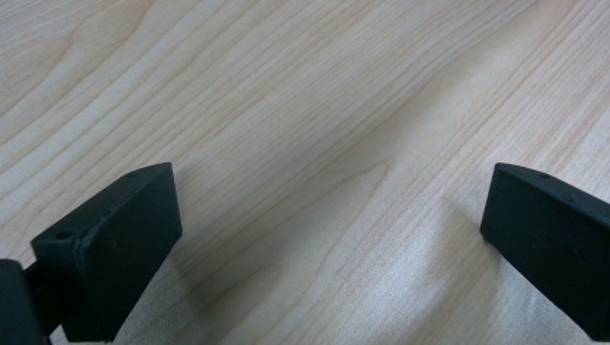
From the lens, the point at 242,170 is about 12 cm away.
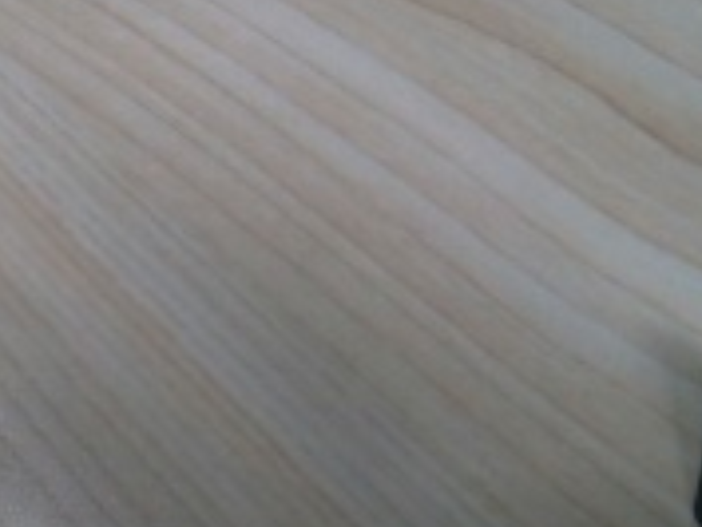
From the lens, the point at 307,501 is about 11 cm away.
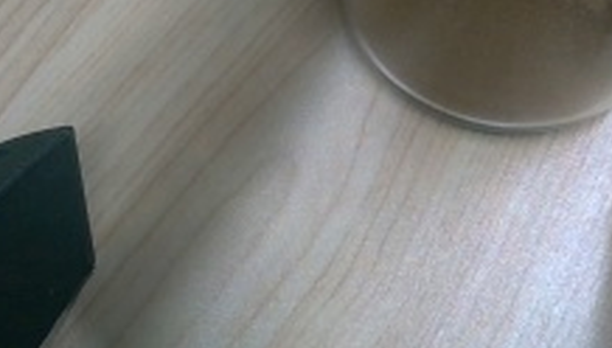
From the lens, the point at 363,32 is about 13 cm away.
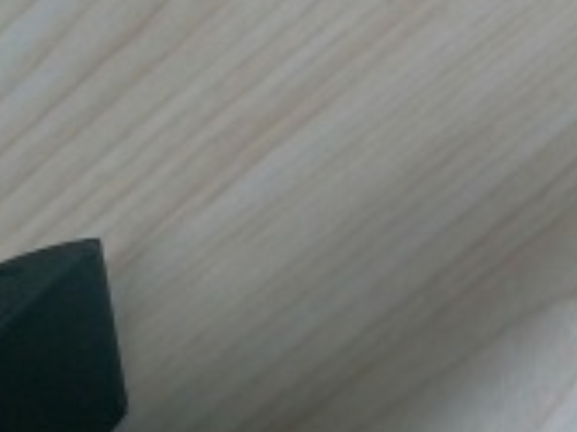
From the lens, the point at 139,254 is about 13 cm away.
